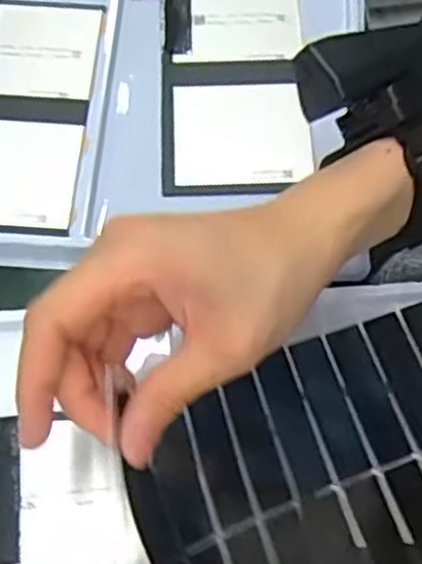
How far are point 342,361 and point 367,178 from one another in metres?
0.097

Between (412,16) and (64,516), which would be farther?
(412,16)

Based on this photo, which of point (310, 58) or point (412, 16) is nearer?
point (310, 58)

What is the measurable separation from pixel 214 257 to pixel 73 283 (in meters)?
0.054

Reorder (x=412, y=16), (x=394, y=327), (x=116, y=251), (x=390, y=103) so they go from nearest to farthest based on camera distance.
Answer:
(x=116, y=251), (x=390, y=103), (x=394, y=327), (x=412, y=16)

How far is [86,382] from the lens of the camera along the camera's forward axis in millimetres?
286

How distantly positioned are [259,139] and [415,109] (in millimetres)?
367

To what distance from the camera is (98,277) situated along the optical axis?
0.876 feet

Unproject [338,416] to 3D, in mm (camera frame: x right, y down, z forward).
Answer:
(63, 66, 347)

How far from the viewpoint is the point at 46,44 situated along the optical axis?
0.478 metres

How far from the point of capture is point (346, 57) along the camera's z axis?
1.034 ft

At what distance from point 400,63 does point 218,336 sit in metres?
0.149

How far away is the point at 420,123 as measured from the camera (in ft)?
1.042

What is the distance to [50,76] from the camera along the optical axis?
467 millimetres

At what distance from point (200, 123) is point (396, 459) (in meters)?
0.415

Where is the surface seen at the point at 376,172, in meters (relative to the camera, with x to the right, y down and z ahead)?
(0.072, -0.047, 0.313)

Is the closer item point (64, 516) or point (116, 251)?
point (116, 251)

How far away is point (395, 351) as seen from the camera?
1.195 ft

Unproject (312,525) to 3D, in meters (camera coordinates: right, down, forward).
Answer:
(0.048, 0.114, 0.327)

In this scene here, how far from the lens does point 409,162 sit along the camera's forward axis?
317 millimetres

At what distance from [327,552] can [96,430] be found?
0.420 feet

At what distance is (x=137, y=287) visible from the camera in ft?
0.885

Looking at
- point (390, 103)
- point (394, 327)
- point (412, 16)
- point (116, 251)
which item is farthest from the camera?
point (412, 16)
